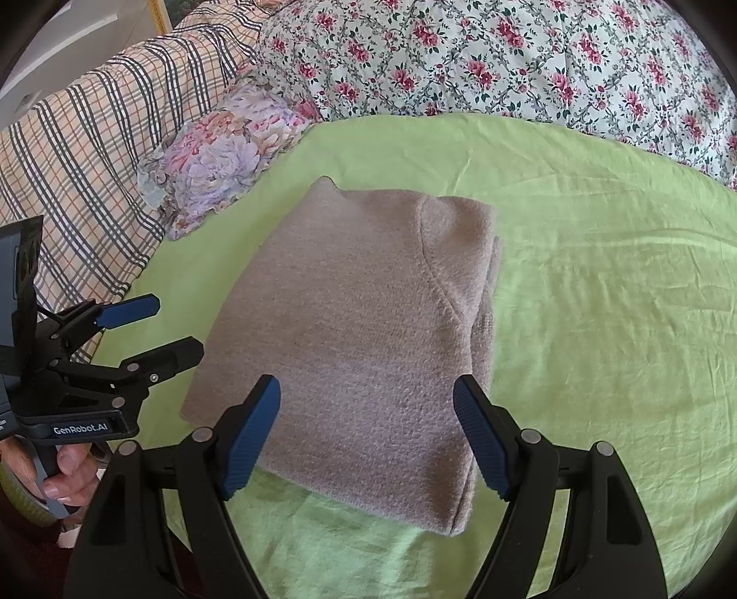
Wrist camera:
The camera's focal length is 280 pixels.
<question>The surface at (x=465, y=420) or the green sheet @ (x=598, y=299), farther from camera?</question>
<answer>green sheet @ (x=598, y=299)</answer>
